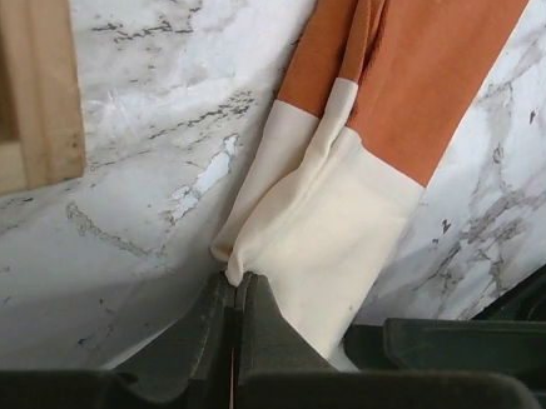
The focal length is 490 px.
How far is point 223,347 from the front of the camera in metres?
0.09

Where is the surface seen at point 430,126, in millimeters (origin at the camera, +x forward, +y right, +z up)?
(176, 55, 27)

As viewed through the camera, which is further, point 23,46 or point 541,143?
point 541,143

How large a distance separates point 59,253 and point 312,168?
7.0 cm

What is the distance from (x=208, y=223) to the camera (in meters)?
0.14

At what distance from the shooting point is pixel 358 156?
0.514 feet

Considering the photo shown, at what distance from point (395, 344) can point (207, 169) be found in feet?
0.32

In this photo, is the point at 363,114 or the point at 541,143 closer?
the point at 363,114

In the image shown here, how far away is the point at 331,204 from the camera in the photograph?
0.16m

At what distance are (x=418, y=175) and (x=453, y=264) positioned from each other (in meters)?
0.11

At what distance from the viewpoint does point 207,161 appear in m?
0.13

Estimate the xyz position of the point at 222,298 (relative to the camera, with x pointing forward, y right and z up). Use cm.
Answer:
(11.7, -1.2, -2.3)

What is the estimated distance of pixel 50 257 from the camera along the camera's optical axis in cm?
11.1

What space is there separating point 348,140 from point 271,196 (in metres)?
0.03

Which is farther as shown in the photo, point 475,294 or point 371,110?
point 475,294

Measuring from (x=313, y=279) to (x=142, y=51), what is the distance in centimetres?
9.2

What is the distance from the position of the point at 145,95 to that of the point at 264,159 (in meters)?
0.04

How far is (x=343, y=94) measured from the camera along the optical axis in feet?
0.44

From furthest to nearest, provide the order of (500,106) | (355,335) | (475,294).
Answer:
1. (475,294)
2. (500,106)
3. (355,335)

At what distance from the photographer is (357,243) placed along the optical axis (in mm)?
172

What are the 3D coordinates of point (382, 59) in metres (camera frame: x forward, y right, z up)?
(0.144, 0.032, 0.042)

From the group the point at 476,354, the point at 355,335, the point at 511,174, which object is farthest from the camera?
the point at 511,174

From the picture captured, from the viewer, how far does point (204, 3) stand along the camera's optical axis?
113 millimetres
